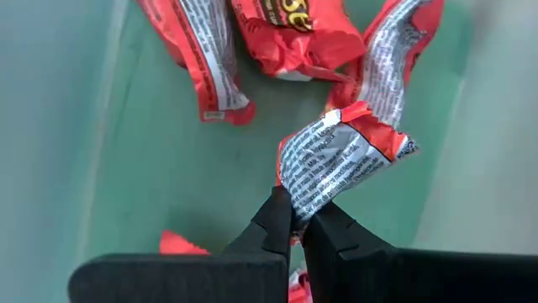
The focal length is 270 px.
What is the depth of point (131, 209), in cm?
13.0
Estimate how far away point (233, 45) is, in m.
0.111
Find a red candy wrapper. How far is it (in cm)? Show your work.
Location: (303, 39)
Edges: (245, 40), (361, 40)
Size in pixels = 361 - 245 = 116 px
Actual size: about 4.4 cm
Depth = focal length * actual size / size in pixels = 270 * 4.4 / 116 = 10.2 cm
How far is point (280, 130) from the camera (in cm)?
13.4
